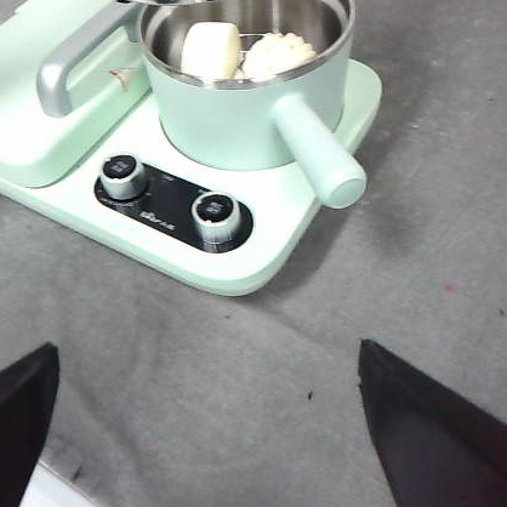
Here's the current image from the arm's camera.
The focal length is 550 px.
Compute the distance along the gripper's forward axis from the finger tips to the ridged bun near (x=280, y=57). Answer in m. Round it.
0.32 m
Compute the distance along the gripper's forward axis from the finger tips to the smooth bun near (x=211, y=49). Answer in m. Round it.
0.33 m
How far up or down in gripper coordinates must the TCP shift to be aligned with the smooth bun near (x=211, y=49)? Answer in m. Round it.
up 0.05 m
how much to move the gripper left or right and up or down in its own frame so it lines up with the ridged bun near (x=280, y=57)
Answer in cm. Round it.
right 5 cm, then up 4 cm
